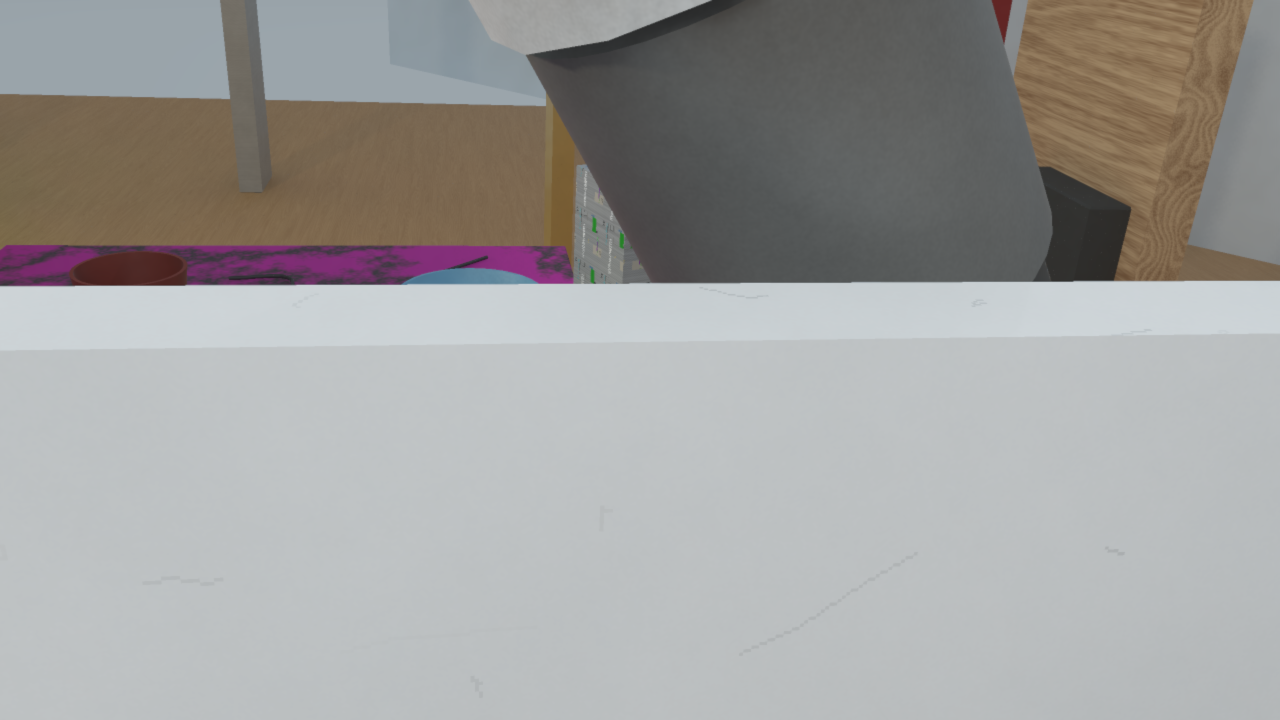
nearer item, the spot at (965, 162) vs the spot at (493, 212)	The spot at (965, 162)
nearest to cam (the spot at (858, 91)|the spot at (281, 336))	The spot at (281, 336)
estimated depth of the spot at (262, 347)	12.1 centimeters
measured depth of the spot at (880, 169)	16.0 centimeters
3D distance between the spot at (880, 169) and the spot at (281, 336)	8.9 centimeters
depth of the spot at (169, 239)	321.8 centimeters
the spot at (493, 212)–the spot at (858, 91) distance	356.5 centimeters
